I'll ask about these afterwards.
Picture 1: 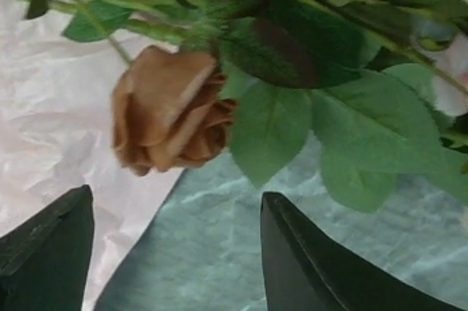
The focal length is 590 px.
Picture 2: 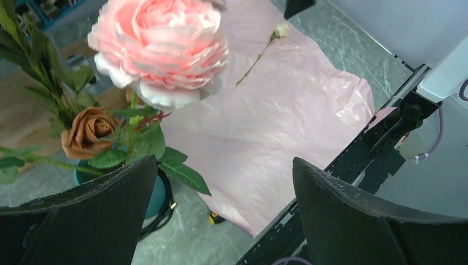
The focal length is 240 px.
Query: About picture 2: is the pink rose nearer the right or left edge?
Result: left
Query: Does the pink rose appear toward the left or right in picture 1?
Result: right
